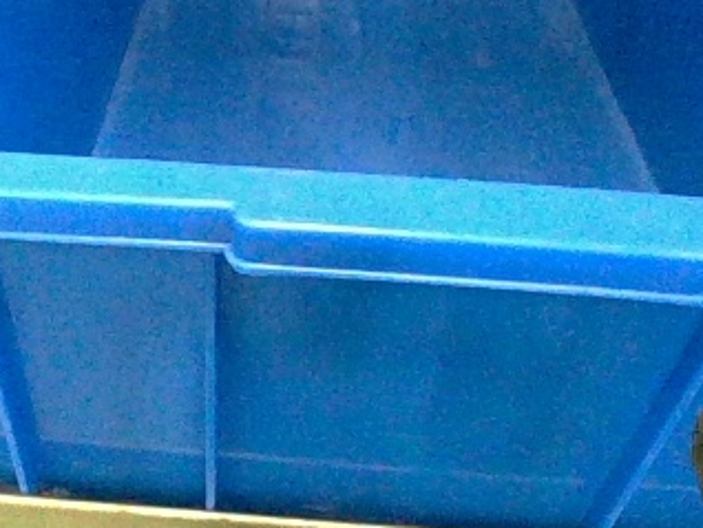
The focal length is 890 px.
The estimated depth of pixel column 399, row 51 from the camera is 23.2in.
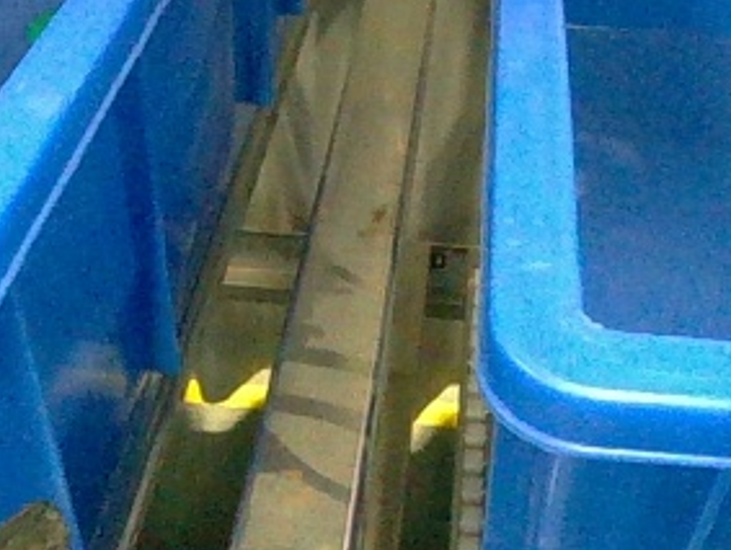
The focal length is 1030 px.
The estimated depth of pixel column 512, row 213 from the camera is 8.1in.
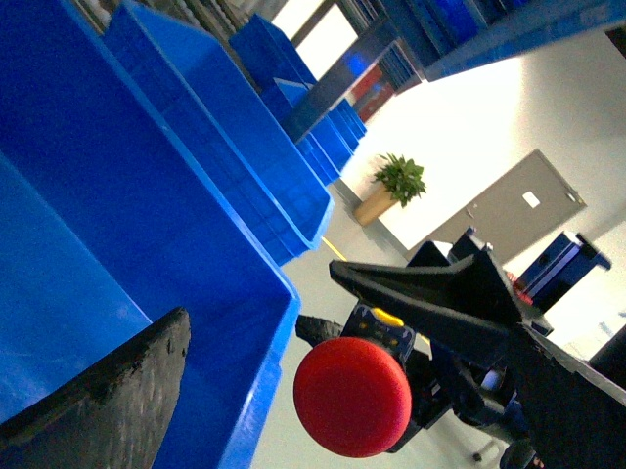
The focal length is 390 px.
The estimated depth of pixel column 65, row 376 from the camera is 13.8in.
